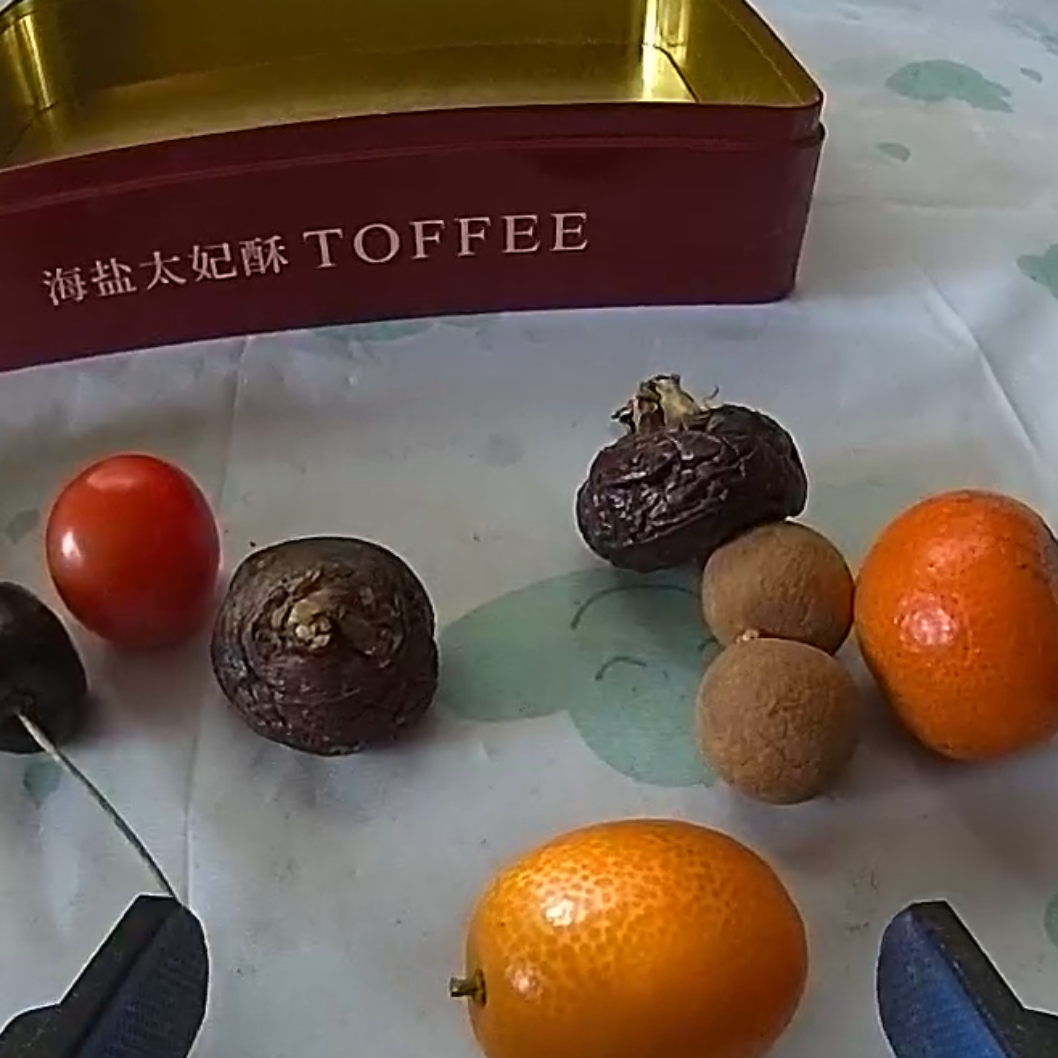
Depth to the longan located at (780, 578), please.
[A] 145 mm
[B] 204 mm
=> A
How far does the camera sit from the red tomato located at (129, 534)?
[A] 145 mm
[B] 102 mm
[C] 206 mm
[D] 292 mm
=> A
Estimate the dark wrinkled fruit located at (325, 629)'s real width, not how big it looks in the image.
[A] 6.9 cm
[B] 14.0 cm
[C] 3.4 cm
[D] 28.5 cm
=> C
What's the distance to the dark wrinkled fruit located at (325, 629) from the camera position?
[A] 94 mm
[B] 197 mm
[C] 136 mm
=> C
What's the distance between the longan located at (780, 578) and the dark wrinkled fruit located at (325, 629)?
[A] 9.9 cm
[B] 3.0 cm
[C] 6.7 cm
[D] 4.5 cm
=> C
